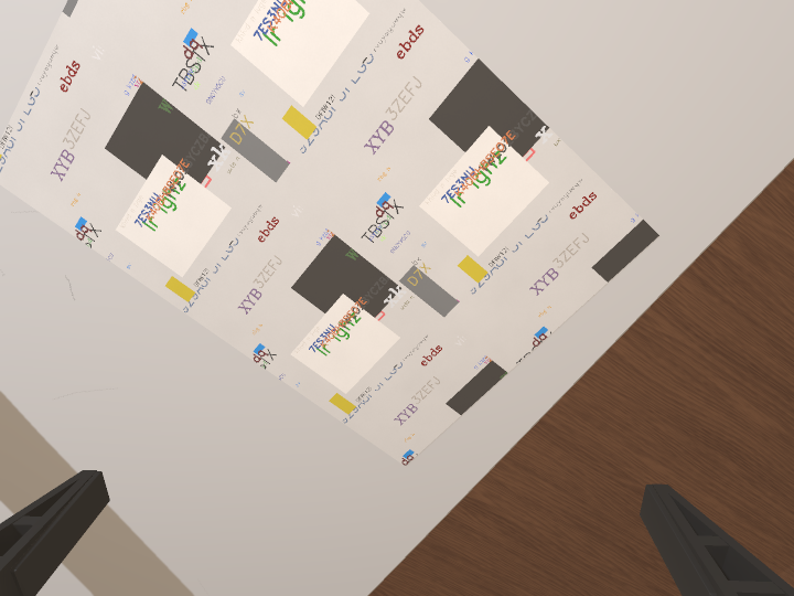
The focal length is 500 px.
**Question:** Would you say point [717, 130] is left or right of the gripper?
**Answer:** right

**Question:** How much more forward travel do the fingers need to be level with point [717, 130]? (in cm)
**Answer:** 18.7cm

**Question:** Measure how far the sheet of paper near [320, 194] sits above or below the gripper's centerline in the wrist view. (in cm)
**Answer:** up 2.6cm

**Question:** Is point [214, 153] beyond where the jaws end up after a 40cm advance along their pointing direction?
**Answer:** no

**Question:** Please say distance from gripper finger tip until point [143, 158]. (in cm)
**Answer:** 23.3cm

